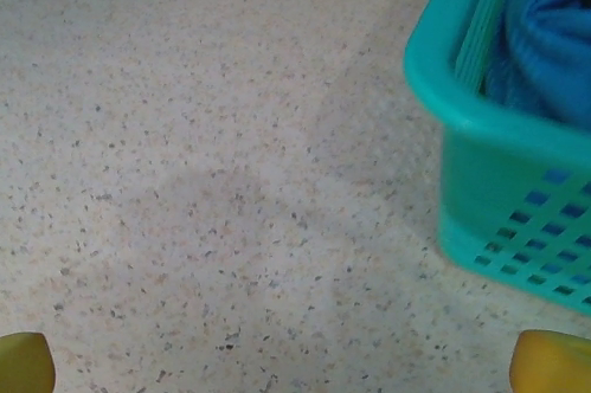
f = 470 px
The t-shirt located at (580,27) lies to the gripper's right.
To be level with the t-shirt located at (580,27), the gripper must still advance 14.3 centimeters.
